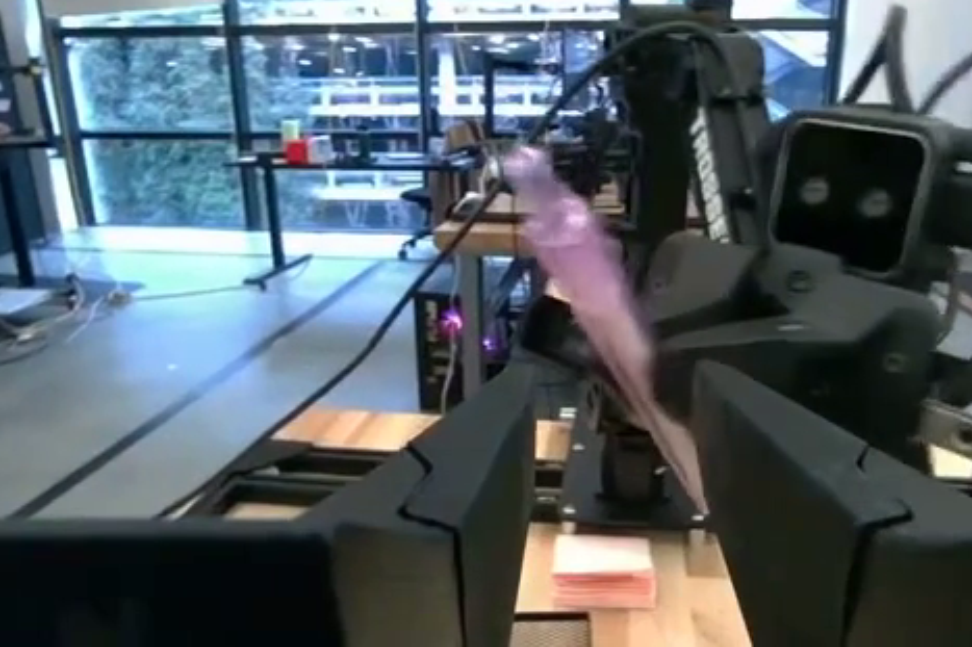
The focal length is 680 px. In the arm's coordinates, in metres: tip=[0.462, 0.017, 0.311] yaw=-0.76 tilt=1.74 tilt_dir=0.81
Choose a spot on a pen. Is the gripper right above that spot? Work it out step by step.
Pen: pixel (596, 304)
Going straight down, the gripper lands at: (620, 397)
Offset right in the picture: about -0.004 m
Offset up in the picture: about 0.004 m
Picture right, in the arm's axes = (cos(yaw), sin(yaw)) = (cos(-0.76), sin(-0.76)) = (0.725, -0.689)
Picture up, in the arm's axes = (-sin(yaw), cos(yaw)) = (0.689, 0.725)
Move = offset right * picture right + offset up * picture up = -0.004 * (0.725, -0.689) + 0.004 * (0.689, 0.725) = (0.000, 0.006) m
Goal = tip + move = (0.462, 0.017) + (0.000, 0.006) = (0.462, 0.023) m
Distance to move = sqrt(0.000^2 + 0.006^2) = 0.006 m
Lined up (within 0.02 m)? 0.006 < 0.02, so yes
